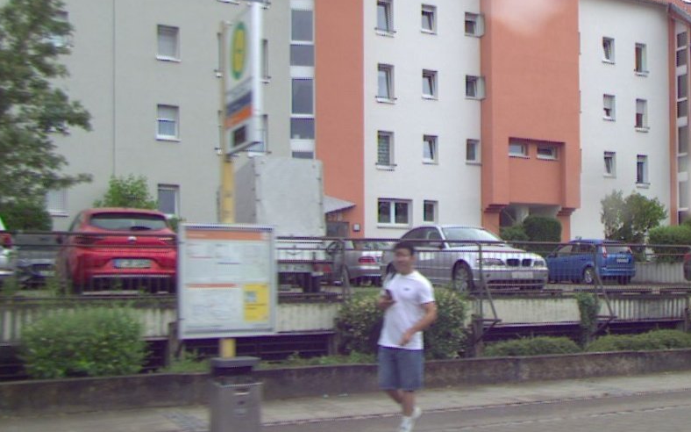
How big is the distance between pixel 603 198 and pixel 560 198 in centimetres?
595

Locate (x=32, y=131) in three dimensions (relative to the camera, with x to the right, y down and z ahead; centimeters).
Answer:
(-387, -100, 1138)

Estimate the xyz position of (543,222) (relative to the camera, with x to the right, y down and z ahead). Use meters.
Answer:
(8.29, 0.27, 35.48)

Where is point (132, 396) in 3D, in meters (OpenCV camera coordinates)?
(-2.53, 2.09, 10.64)

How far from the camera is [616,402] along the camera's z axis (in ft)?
31.2

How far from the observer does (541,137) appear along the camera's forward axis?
38543mm

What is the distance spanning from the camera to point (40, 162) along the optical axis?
1162 cm

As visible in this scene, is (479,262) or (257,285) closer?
(257,285)

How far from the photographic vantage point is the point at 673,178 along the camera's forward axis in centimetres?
4224

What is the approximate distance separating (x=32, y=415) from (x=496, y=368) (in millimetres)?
6474

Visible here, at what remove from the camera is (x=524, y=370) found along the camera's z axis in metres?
13.0

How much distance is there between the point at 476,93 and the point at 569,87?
462 centimetres

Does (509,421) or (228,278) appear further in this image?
(509,421)

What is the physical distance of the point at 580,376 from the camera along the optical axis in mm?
12803

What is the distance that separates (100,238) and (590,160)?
31278 mm

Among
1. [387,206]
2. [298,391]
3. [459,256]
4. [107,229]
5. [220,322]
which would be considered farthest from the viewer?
[387,206]

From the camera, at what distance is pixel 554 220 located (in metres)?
35.7

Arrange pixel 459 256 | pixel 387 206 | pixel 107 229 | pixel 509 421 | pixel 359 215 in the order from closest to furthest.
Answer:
1. pixel 509 421
2. pixel 107 229
3. pixel 459 256
4. pixel 359 215
5. pixel 387 206

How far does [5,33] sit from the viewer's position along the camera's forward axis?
10.5 metres

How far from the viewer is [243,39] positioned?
6.72 m

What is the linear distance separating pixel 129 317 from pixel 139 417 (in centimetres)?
190

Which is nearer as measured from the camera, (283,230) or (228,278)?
(228,278)

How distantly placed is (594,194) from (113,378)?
109 feet
